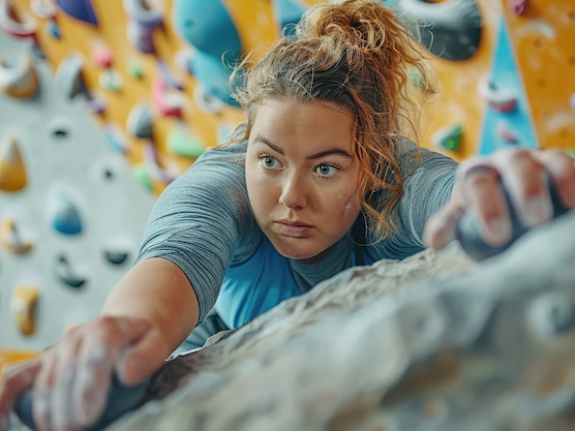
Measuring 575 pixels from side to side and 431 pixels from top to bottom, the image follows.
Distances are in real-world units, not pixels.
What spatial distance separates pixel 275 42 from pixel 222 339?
409 mm

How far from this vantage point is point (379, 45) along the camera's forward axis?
66 centimetres

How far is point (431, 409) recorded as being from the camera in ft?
0.78

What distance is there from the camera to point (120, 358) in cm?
31

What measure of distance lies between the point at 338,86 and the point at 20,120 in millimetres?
1155

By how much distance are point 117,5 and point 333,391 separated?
134cm

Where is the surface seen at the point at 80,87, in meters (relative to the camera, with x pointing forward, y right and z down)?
(1.51, -0.45, -0.28)

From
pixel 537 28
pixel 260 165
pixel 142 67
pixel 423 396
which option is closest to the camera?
pixel 423 396

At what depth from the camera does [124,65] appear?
1.46 m

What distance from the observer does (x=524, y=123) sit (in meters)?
1.11

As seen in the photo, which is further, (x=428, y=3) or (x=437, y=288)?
(x=428, y=3)

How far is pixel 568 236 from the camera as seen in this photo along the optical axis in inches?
9.7

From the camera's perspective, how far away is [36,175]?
5.18ft

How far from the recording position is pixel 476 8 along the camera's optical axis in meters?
1.10

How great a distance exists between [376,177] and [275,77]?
134 millimetres

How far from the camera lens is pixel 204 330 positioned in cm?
76

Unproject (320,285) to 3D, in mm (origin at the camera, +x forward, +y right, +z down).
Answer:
(372, 18, 38)

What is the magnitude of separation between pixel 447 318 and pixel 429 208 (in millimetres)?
345

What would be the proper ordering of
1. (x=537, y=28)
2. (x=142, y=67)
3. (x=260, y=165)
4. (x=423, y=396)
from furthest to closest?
(x=142, y=67)
(x=537, y=28)
(x=260, y=165)
(x=423, y=396)

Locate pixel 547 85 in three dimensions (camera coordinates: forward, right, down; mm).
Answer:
(1086, 413, -207)

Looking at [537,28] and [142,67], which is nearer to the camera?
[537,28]

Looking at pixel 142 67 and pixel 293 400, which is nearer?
pixel 293 400

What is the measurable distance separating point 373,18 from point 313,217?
8.3 inches
